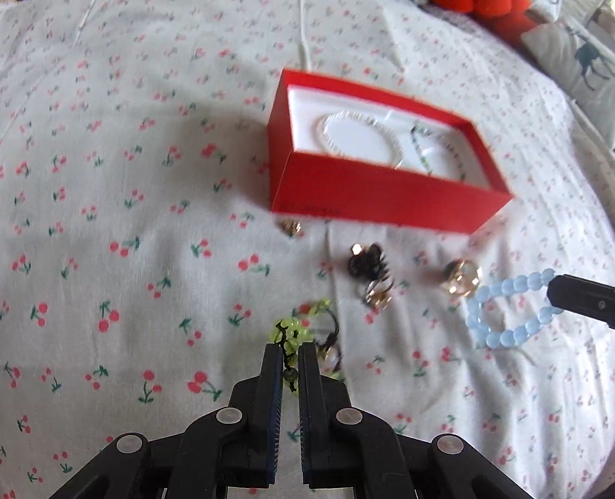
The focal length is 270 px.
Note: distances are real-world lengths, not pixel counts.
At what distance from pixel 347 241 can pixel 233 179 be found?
0.290 ft

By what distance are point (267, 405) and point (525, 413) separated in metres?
0.219

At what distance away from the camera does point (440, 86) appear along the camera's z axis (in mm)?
379

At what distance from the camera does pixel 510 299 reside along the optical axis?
0.233 metres

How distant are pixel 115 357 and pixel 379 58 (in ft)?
1.390

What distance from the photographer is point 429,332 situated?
0.200 meters

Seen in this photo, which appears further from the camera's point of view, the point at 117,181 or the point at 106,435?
the point at 117,181

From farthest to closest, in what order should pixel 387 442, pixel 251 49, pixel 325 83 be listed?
pixel 251 49 > pixel 325 83 > pixel 387 442

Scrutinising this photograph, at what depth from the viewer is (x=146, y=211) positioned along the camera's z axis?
183mm

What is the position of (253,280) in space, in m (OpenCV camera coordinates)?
(-0.032, 0.018, 0.184)

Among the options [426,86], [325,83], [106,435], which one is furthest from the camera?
[426,86]

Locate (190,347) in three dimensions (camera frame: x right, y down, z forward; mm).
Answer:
(-62, 52, 156)

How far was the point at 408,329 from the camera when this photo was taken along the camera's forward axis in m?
0.197

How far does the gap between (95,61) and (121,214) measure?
22.4cm

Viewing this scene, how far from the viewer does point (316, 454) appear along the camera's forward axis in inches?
2.43

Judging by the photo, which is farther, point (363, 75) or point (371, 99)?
point (363, 75)

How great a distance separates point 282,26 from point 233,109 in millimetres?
199

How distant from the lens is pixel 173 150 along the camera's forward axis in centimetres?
20.7

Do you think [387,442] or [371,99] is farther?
[371,99]

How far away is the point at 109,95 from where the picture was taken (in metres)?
0.224

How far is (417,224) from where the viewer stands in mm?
238

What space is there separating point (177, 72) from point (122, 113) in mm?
76

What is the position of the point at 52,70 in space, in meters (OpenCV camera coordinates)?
(-0.285, -0.210, 0.230)
